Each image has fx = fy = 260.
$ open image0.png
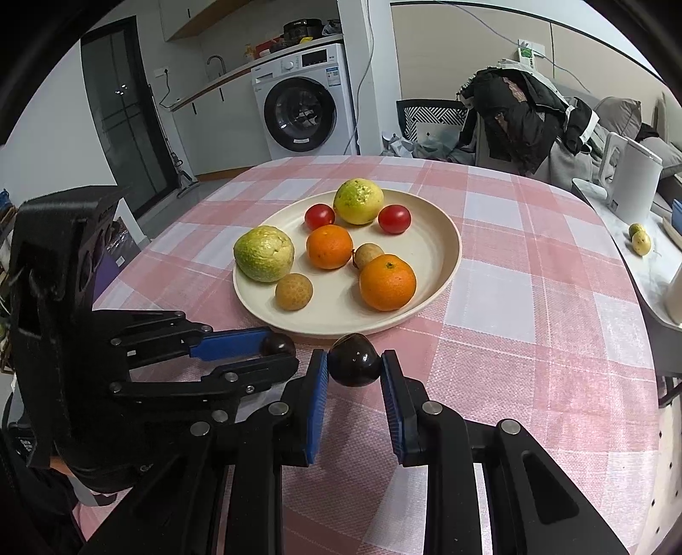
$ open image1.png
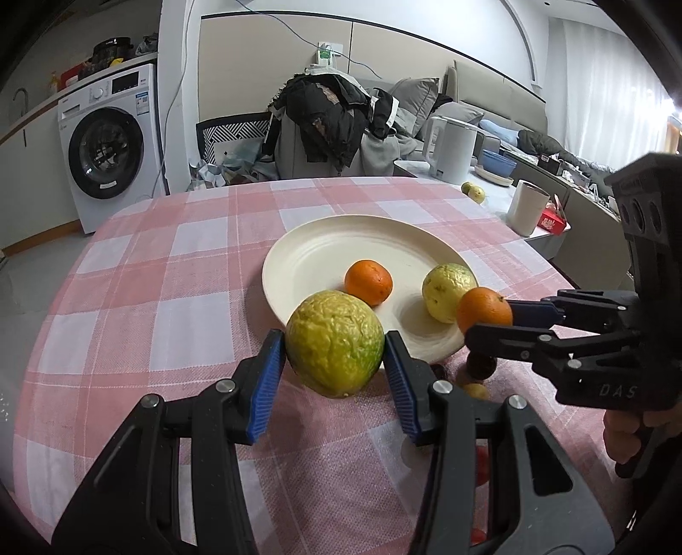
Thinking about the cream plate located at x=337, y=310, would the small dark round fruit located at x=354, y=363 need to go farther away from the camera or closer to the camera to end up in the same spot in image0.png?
farther
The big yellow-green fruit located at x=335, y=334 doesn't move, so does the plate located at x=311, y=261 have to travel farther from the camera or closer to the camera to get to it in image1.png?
closer
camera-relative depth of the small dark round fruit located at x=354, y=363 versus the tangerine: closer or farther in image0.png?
closer
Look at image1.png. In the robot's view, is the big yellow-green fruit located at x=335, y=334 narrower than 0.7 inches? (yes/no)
No
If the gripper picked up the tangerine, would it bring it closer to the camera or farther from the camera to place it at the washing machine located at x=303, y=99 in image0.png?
farther
